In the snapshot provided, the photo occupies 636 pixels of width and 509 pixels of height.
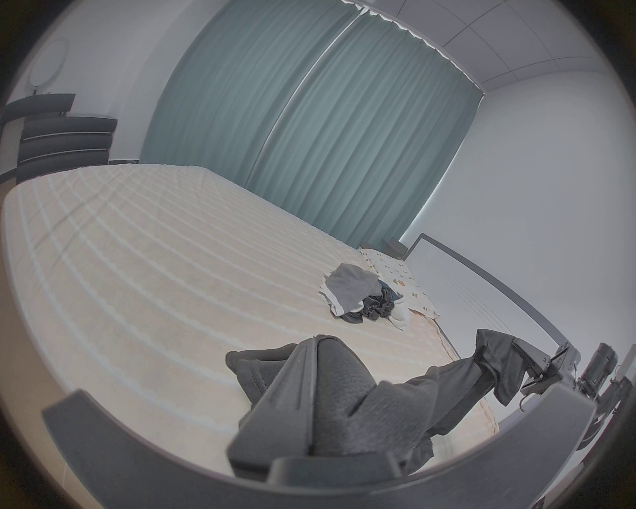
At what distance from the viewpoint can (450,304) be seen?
2.843 feet

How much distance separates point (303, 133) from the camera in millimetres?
1417

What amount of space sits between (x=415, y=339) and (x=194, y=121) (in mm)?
2615

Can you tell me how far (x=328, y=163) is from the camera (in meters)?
1.526

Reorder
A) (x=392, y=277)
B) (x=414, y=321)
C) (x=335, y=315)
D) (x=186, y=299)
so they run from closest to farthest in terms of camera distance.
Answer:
(x=186, y=299), (x=335, y=315), (x=414, y=321), (x=392, y=277)

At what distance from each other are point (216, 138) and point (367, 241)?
1958mm

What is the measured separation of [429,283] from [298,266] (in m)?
0.996

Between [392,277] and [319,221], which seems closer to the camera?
[392,277]

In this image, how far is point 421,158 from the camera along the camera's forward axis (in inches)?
57.87

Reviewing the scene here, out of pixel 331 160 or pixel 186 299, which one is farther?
pixel 331 160

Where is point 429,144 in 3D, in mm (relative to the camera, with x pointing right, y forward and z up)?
(1164, 1399, 1144)

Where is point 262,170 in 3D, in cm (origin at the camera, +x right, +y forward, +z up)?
(-54.3, 155.7, 83.1)

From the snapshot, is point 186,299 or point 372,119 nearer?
point 186,299

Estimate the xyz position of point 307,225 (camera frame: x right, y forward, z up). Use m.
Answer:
(-0.077, 1.336, 0.224)

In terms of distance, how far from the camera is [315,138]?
4.712 ft

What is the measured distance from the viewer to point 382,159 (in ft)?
4.911

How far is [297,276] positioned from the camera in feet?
2.041

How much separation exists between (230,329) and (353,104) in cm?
192.3

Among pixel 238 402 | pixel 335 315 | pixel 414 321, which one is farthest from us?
pixel 414 321

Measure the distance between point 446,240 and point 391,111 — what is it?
1.321 m

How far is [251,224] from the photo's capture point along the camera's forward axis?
793 mm

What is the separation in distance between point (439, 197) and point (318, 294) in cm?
162.9

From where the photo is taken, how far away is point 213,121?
4.365 feet
